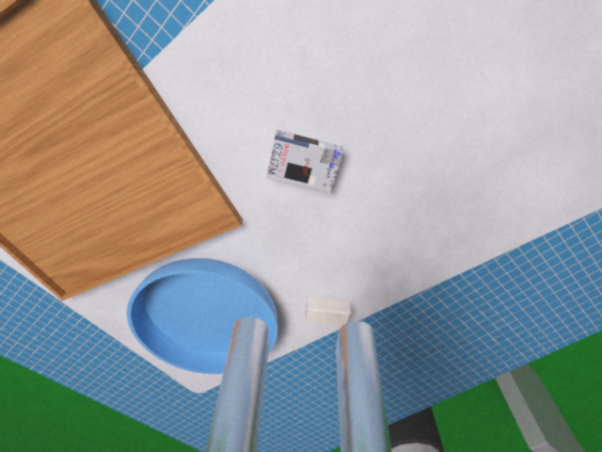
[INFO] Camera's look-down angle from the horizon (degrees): 57 deg
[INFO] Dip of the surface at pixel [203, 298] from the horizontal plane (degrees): 0 deg
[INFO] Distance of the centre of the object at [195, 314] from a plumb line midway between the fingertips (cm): 20.1 centimetres
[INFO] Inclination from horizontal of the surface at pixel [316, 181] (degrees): 0 deg
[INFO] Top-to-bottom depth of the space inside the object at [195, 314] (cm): 2.3 centimetres
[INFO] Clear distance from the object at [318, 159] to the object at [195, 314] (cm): 9.9 centimetres
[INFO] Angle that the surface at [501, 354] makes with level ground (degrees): 0 deg
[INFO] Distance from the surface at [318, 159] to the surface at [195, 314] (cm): 21.9 centimetres
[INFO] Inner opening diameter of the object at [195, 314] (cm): 14.1 centimetres
